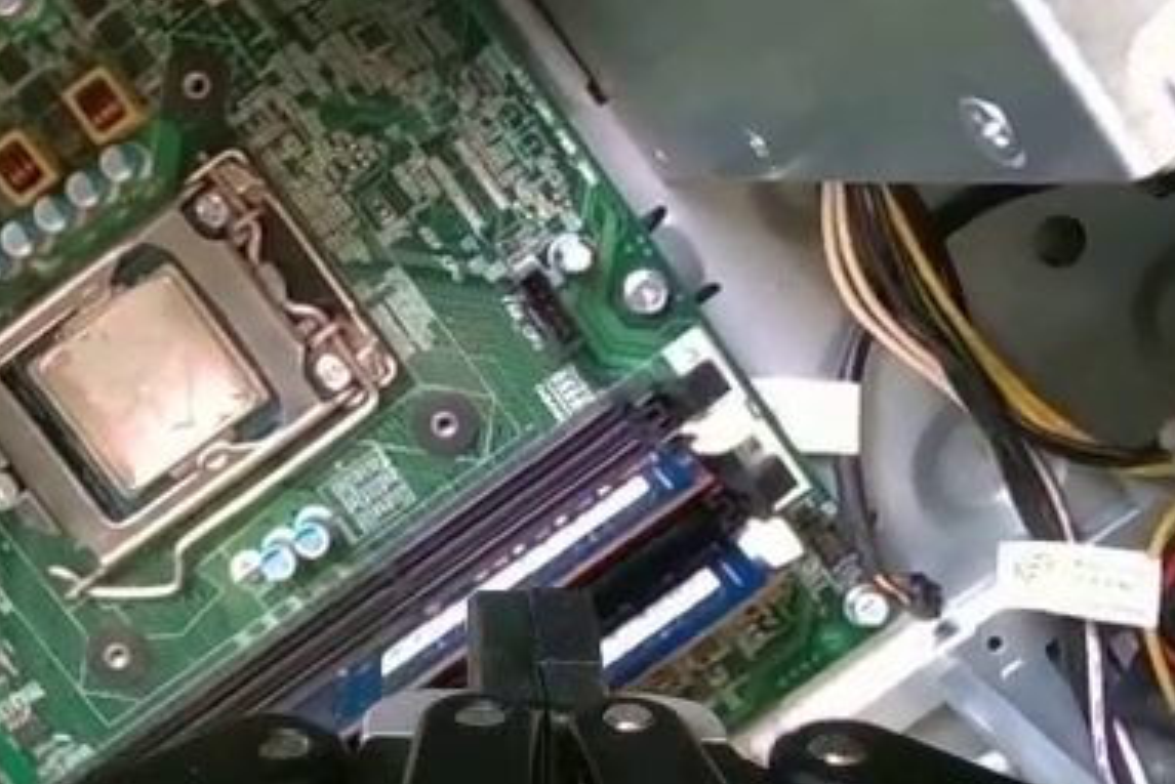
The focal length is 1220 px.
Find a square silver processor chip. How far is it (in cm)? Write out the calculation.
Position in the image: (146, 382)
Endpoints: (71, 436), (217, 327)
Size in pixels = sqrt((217 - 71)^2 + (436 - 327)^2) = 182 px
True size: about 3.3 cm
Distance = focal length * true size / size in pixels = 1220 * 3.3 / 182 = 22.1 cm
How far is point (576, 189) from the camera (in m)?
0.219
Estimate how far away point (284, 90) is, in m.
0.216
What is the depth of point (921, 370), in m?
0.227
